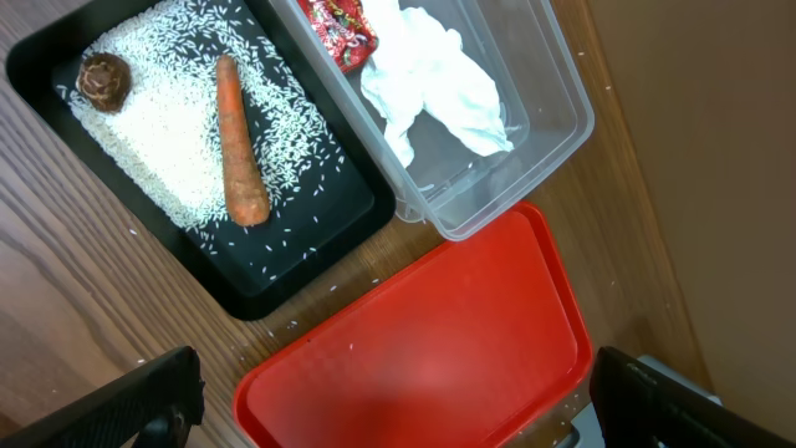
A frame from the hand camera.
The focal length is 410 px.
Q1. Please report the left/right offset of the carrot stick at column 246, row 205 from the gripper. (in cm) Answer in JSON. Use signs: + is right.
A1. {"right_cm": -13}

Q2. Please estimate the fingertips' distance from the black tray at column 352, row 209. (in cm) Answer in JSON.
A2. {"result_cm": 33}

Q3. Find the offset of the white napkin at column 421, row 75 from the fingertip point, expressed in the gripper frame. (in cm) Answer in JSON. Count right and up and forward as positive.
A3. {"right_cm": 2, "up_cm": 3, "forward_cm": 33}

